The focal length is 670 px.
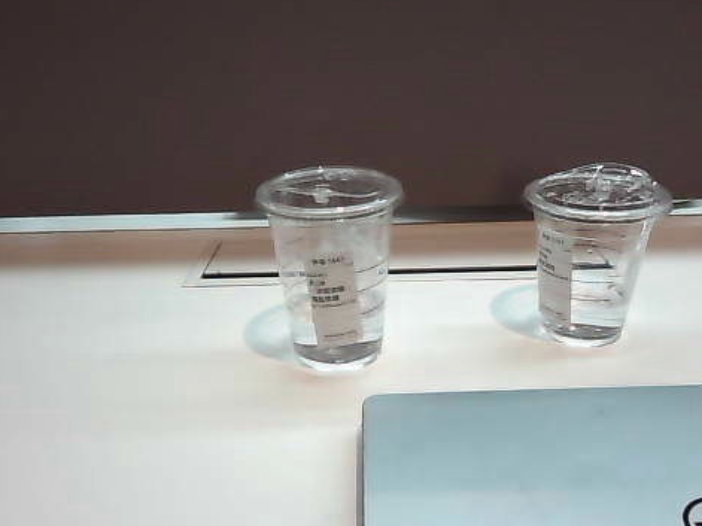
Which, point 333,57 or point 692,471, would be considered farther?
point 333,57

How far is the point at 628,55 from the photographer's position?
2.132 feet

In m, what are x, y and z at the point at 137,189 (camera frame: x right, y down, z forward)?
(-0.228, -0.078, 0.738)

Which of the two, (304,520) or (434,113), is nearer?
(304,520)

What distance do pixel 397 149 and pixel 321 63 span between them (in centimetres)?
11.3

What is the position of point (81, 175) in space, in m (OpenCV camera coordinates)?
(-0.285, -0.092, 0.732)

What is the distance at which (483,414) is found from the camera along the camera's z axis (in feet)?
1.24

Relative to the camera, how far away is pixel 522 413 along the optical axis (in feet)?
1.24

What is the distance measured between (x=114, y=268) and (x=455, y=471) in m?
0.44

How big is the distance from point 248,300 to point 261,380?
133mm

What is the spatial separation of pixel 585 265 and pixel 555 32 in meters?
0.29

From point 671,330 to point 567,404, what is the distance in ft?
0.55

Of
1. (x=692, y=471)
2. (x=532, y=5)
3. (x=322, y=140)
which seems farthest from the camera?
(x=322, y=140)

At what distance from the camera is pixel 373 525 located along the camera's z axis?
30.6cm

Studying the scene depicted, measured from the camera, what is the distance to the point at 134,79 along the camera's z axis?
2.238ft

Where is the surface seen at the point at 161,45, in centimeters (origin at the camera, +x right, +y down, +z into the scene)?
(-18.0, -20.7, 66.6)

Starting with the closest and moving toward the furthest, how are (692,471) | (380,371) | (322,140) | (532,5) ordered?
(692,471)
(380,371)
(532,5)
(322,140)

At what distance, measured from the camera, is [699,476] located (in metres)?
0.32

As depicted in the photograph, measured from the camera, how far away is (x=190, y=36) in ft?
2.17

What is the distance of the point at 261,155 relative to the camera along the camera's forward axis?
712 mm

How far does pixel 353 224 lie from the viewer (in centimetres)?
42.2

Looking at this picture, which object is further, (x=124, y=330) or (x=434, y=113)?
(x=434, y=113)

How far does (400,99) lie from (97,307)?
345 mm
